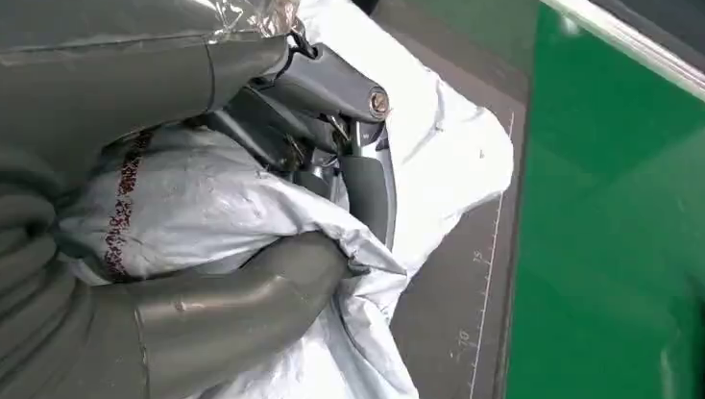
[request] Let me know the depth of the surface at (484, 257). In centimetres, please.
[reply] 21.5 cm
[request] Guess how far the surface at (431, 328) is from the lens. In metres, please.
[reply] 0.181 m
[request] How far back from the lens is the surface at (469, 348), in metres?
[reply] 0.183 m
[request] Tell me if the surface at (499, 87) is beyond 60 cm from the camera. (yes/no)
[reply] no
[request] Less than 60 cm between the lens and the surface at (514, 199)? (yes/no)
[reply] yes
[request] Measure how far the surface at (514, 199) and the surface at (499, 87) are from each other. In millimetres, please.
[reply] 98 mm
